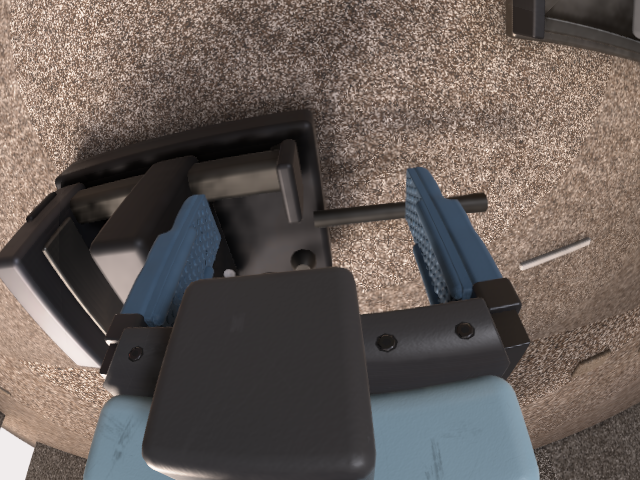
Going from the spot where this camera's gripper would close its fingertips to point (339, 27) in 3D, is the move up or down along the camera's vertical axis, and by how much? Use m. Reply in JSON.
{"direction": "up", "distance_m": 0.174}

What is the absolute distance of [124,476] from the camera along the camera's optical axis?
4.6 cm

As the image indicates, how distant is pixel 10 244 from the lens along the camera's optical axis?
207mm

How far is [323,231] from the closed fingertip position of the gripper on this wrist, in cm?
18.2

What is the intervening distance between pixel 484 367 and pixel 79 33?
0.409 meters

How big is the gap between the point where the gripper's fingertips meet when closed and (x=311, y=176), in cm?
14.7

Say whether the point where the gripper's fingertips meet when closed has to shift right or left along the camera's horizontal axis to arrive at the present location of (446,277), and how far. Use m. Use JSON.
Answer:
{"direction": "right", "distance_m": 0.044}

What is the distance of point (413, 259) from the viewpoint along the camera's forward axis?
432 mm

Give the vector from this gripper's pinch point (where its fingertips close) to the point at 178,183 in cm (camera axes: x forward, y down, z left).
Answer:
(8.1, -2.7, 10.3)

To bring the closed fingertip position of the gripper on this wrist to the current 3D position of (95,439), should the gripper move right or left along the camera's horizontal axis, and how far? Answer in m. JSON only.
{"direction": "left", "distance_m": 0.044}

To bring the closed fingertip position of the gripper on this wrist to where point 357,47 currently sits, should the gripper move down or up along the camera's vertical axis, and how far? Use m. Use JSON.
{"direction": "up", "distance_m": 0.160}

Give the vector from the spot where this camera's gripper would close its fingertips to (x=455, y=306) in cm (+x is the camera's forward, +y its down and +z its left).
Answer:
(-8.5, 3.2, -3.8)

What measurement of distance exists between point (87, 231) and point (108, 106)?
0.136 metres

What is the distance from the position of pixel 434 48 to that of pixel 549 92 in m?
0.150

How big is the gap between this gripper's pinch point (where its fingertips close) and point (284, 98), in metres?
0.187

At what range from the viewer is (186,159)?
0.267 m

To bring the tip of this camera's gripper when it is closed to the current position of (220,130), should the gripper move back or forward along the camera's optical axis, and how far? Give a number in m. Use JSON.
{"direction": "forward", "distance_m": 0.126}

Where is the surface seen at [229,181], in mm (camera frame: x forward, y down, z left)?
(254, -46, 72)

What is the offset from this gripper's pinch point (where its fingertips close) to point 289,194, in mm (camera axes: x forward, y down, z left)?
(72, -15, 15)

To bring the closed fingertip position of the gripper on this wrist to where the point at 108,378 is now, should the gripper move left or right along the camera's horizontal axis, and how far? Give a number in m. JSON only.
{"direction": "left", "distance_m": 0.046}
